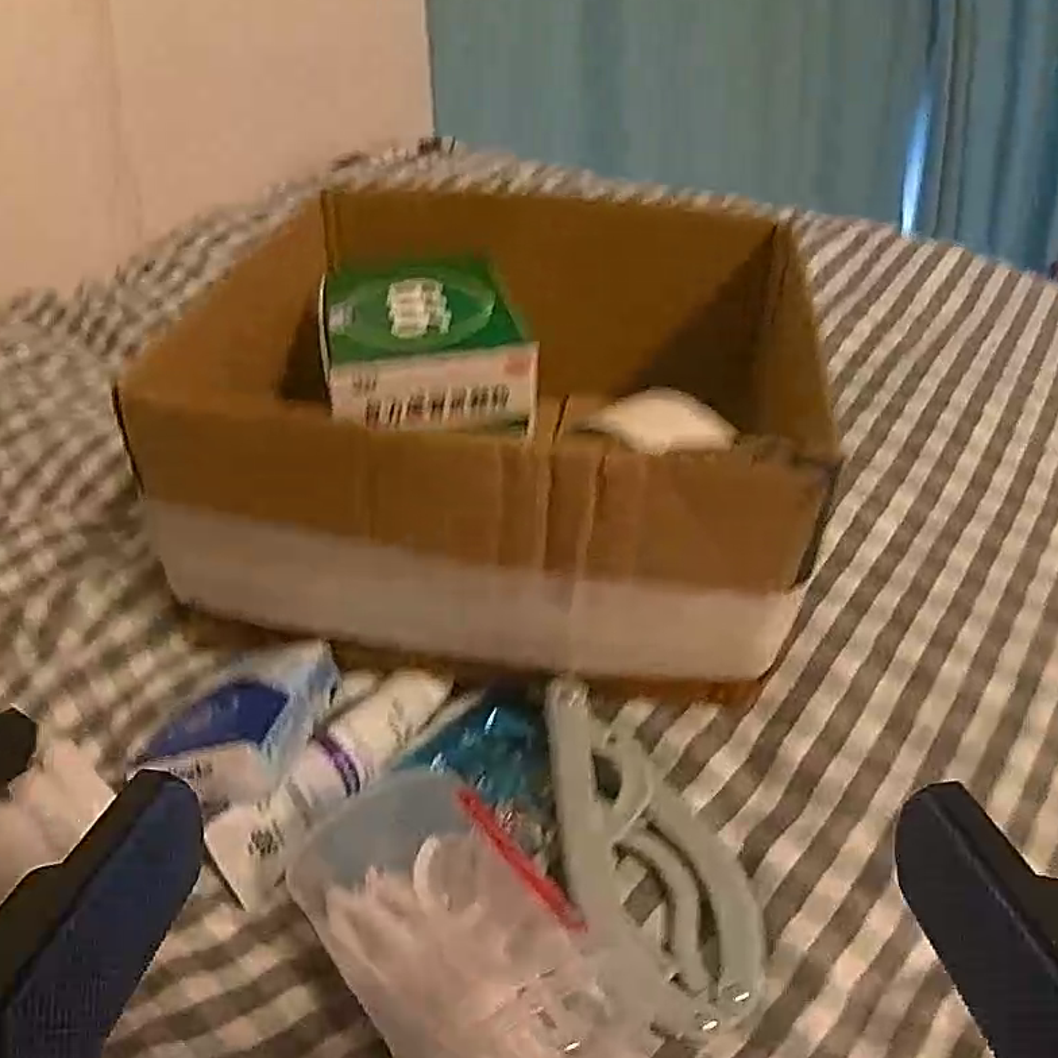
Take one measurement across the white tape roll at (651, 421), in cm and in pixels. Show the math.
Physical size ≈ 4.7 cm
Edges: (586, 421), (726, 421)
Size in pixels = 726 - 586 = 140 px
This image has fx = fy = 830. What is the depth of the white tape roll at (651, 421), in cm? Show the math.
Distance = focal length × physical size / size in pixels = 830 × 4.7 / 140 = 27.9 cm
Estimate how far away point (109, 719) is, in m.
0.275
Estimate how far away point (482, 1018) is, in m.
0.177
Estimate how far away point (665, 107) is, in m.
1.088
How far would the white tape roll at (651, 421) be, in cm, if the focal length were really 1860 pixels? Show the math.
Distance = focal length × physical size / size in pixels = 1860 × 4.7 / 140 = 62.4 cm
